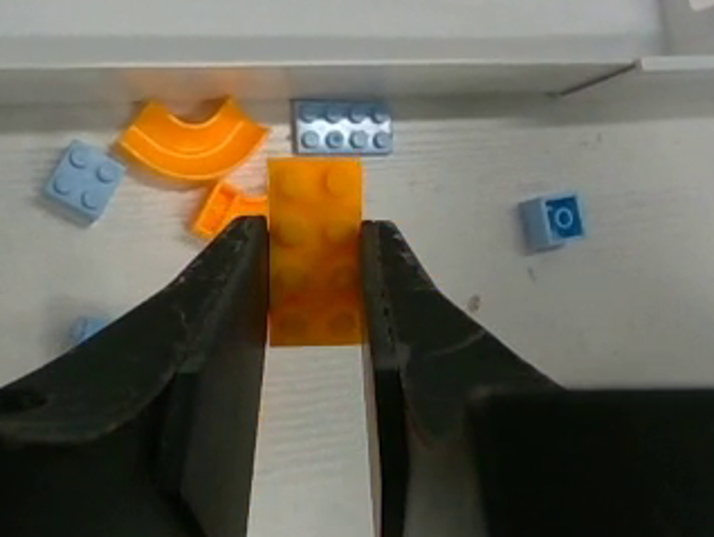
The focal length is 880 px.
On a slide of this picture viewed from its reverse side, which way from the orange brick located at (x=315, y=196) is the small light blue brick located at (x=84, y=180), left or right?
right
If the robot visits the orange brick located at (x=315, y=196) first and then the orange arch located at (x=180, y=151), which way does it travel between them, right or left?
left
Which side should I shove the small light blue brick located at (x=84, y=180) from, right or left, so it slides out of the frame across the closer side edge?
right
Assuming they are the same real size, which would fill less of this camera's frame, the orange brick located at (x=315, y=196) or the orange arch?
the orange arch
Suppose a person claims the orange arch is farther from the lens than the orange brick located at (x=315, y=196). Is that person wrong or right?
right
